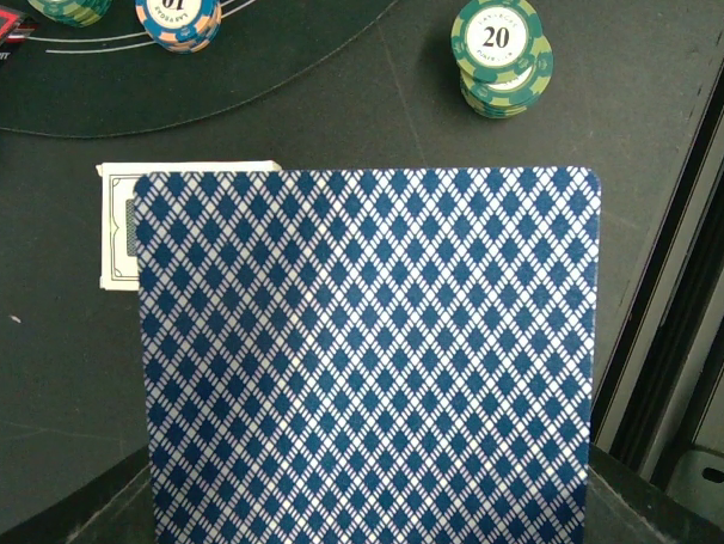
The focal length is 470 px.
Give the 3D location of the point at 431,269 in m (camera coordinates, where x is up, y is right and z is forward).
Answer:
(0.000, 0.009, 0.062)

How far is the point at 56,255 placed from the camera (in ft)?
0.853

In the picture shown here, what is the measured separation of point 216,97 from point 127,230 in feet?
0.271

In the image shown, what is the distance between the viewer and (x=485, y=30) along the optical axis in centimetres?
20.7

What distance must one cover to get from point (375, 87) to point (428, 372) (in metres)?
0.206

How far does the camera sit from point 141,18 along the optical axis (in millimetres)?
231

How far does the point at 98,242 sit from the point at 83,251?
0.011 m

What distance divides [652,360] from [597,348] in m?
0.029

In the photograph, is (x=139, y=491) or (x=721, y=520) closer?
(x=139, y=491)

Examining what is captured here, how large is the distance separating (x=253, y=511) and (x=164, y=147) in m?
0.229

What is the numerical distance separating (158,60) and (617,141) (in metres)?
0.239

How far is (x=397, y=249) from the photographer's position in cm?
6.2

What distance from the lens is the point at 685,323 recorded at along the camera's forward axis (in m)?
0.232

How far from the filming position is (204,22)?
23.0 centimetres

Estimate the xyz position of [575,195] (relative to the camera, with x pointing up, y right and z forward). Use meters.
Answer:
(0.010, 0.028, 0.060)

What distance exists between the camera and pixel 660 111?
0.227m

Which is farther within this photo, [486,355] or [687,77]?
[687,77]

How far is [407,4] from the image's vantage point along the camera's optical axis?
235 millimetres

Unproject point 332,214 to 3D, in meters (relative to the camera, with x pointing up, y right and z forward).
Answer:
(0.008, -0.004, 0.063)

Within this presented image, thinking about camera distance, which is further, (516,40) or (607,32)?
(607,32)

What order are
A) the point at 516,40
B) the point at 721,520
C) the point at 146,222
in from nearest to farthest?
the point at 146,222, the point at 516,40, the point at 721,520

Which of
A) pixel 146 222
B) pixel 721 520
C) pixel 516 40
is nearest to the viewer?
pixel 146 222

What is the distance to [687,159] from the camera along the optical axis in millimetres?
227
